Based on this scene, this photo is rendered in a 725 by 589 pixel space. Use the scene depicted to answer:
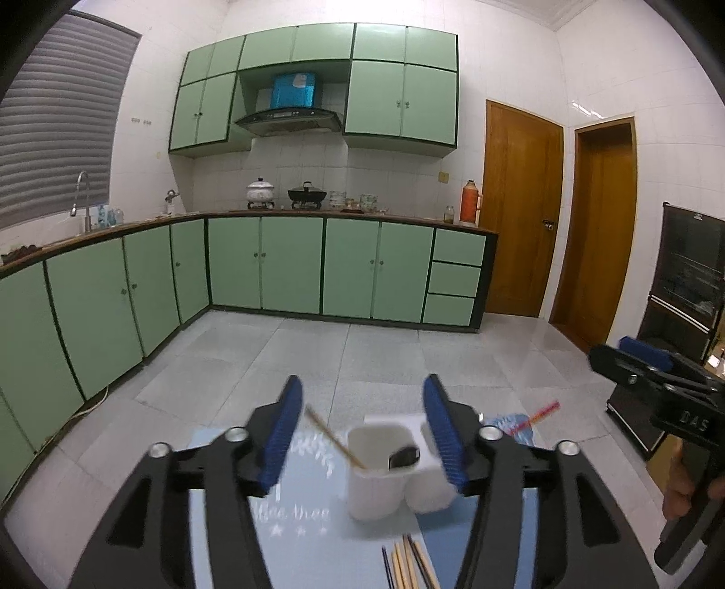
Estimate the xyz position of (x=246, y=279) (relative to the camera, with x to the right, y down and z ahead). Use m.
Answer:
(-0.872, -0.214, 1.947)

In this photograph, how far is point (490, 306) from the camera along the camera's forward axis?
2.490 m

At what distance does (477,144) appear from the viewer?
1.959 meters

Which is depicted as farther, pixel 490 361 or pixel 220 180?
pixel 220 180

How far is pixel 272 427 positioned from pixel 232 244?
2.058 meters

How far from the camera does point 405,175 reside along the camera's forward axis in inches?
83.24

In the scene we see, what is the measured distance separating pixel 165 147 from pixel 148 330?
5.292 ft

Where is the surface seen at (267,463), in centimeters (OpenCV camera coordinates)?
(-3.0, 4.9, 7.4)

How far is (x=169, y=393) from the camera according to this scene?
108.1 centimetres

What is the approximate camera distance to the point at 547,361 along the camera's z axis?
5.415 feet

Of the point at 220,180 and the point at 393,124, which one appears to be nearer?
the point at 393,124

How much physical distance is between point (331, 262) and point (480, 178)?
1.494m

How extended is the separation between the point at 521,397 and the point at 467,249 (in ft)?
3.360

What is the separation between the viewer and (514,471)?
63 mm

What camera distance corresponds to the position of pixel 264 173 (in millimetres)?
2148

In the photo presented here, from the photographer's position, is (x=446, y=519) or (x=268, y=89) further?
(x=268, y=89)

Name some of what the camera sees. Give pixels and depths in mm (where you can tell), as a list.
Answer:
- white two-cup utensil holder [385,476]: 221 mm
- wooden chopstick [334,439]
- dark cabinet [684,290]
- dark spoon [403,456]: 249 mm

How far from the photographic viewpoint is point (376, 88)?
58.37 inches
